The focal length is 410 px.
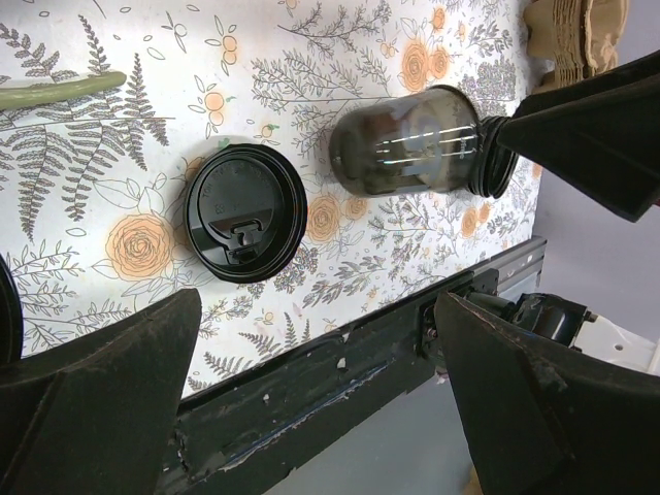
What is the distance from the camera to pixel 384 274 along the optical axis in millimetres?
413

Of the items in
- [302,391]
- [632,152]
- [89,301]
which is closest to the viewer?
[632,152]

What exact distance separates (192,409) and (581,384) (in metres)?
0.28

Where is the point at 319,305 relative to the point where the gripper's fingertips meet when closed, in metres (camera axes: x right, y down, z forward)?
(-0.001, 0.030, 0.207)

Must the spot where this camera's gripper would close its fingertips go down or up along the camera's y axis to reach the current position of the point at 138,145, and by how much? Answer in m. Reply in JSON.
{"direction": "up", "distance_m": 0.077}

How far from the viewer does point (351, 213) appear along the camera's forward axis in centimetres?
35.8

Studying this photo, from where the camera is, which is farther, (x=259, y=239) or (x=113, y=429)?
(x=259, y=239)

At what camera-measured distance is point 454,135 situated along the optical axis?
283mm

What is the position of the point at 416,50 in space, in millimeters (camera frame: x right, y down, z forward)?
(86, -185, 369)

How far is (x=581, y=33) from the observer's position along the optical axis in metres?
0.45

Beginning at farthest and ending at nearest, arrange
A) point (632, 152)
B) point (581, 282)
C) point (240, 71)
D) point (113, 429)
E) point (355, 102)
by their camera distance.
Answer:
point (581, 282) → point (355, 102) → point (240, 71) → point (632, 152) → point (113, 429)

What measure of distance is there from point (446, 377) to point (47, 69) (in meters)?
0.56

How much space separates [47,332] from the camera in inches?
8.42

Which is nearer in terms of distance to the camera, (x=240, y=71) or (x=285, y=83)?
(x=240, y=71)

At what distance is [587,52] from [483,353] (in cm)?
50.8

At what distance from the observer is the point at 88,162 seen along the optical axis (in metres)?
0.21

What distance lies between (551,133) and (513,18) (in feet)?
1.20

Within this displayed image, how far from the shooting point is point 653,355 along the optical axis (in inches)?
15.14

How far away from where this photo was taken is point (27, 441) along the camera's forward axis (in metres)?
0.06

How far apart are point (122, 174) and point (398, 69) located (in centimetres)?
25.5

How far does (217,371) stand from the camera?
0.29 metres

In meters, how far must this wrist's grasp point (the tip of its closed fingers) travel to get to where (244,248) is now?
0.14

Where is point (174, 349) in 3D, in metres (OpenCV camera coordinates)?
(-0.045, 0.030, 0.124)

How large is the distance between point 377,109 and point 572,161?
5.20 inches

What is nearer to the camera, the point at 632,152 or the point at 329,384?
the point at 632,152

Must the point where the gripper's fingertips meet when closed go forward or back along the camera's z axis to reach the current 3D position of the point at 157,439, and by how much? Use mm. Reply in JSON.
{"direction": "back", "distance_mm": 38}

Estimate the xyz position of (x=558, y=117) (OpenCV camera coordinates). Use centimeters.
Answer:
(11.9, -6.7, 20.1)
